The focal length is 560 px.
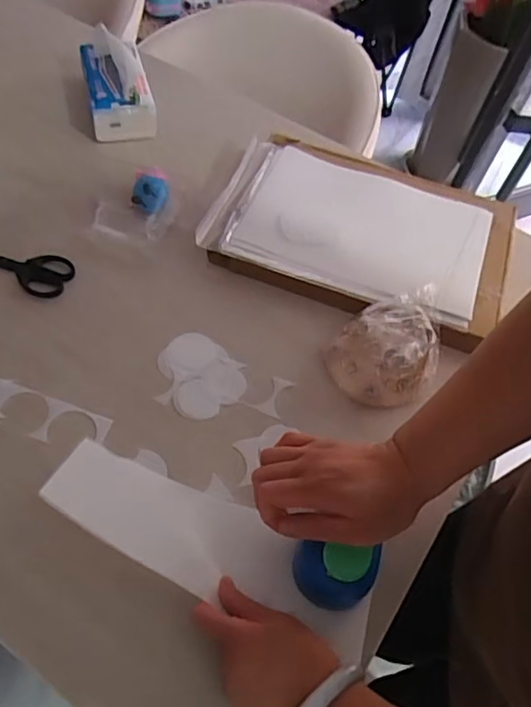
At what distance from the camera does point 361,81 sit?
0.954 metres

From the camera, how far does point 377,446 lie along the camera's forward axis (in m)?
0.455

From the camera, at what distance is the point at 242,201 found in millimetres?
721

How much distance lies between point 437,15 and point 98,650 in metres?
2.007

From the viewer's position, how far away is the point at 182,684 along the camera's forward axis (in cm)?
41.7

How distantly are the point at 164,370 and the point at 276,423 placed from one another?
13.3cm

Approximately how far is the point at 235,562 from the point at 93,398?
0.731 feet

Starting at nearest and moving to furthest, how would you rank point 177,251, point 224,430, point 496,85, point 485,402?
1. point 485,402
2. point 224,430
3. point 177,251
4. point 496,85

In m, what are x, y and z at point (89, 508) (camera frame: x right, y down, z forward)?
(-0.144, 0.127, 0.433)

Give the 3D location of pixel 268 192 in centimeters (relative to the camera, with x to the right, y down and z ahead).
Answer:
(0.1, -20.4, 73.9)

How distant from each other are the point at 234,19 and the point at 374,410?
2.420 ft

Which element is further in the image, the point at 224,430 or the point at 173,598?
the point at 224,430

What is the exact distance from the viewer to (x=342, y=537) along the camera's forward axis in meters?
0.419

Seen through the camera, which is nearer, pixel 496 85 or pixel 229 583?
pixel 229 583

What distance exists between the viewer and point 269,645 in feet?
1.277

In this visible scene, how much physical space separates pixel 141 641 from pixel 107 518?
107 millimetres

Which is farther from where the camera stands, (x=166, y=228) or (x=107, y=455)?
(x=166, y=228)

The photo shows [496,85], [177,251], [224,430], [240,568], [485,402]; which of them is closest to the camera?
[485,402]

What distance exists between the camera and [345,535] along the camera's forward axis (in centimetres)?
41.8

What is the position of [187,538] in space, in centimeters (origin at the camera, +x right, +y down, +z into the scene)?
(-6.8, 16.1, 46.7)

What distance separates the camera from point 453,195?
78.0 centimetres

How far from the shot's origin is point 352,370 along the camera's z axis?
598mm

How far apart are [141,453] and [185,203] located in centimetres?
34.4
